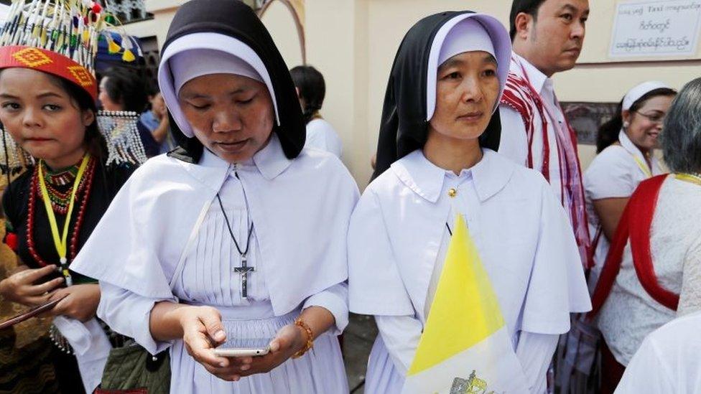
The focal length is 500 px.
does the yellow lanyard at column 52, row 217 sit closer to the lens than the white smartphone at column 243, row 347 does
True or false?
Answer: False
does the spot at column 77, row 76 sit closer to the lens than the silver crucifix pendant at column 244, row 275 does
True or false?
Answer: False
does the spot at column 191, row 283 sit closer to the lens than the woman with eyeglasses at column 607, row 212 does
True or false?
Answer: True
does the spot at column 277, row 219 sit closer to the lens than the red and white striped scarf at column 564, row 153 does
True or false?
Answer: True
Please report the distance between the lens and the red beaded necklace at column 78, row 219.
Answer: 133.2 cm
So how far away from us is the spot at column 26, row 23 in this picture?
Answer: 128.8 cm
